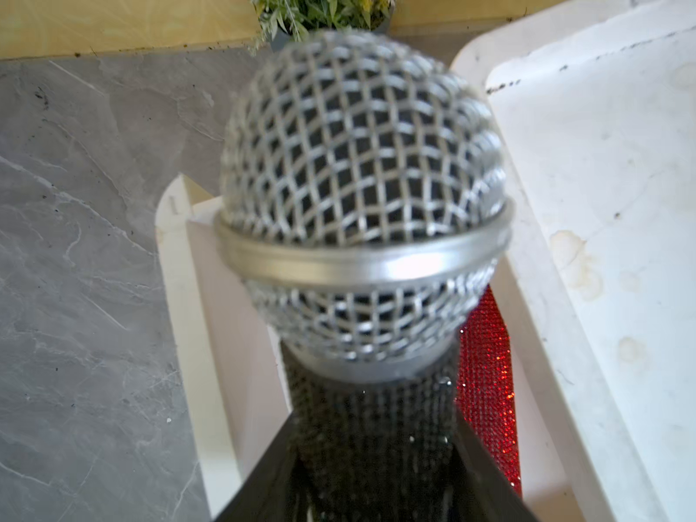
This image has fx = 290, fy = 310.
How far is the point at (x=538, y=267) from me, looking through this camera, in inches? The camera is 3.9 inches from the point at (x=538, y=267).
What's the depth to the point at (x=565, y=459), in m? Its depth is about 0.102 meters.
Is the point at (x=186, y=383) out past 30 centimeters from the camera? No
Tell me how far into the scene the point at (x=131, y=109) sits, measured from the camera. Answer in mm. Maybe 381 millimeters.
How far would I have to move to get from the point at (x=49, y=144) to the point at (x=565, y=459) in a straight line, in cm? I get 54.5 centimeters.
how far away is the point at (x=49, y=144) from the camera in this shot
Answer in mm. Somewhere near 372 millimeters.
